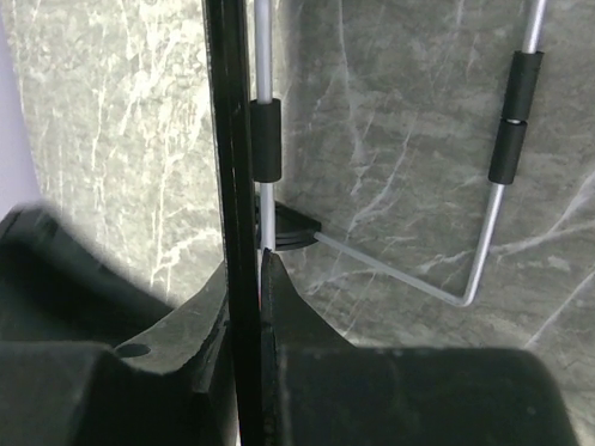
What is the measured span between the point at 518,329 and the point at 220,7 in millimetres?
217

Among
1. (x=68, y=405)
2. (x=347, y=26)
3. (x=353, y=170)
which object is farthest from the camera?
(x=353, y=170)

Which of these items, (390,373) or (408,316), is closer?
(390,373)

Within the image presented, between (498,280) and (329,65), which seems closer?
(498,280)

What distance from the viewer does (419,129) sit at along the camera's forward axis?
0.231 meters

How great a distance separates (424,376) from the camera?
1.29 inches

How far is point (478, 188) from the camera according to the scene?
0.722 ft

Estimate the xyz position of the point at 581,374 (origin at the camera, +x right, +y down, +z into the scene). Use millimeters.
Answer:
(125, 67, 216)

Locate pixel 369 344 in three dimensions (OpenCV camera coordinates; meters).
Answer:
(0.045, 0.077, 0.303)

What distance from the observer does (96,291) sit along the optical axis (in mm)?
208

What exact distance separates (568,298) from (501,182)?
57 millimetres

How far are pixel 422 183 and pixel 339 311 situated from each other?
0.113m

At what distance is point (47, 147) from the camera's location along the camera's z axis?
624 mm

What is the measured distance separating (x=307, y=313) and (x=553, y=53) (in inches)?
6.08

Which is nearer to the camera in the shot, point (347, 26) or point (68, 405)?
point (68, 405)

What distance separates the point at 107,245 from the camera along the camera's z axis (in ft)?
1.889

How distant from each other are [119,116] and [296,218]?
24.2 cm

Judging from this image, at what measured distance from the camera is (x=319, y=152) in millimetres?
281

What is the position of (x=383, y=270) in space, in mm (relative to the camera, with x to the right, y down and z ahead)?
(49, 27, 274)

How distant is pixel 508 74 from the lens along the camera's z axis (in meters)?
0.195

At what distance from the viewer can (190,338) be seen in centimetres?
7.9

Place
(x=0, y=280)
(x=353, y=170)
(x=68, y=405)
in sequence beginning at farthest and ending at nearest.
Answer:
(x=353, y=170) → (x=0, y=280) → (x=68, y=405)

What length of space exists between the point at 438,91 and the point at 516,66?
0.037 metres
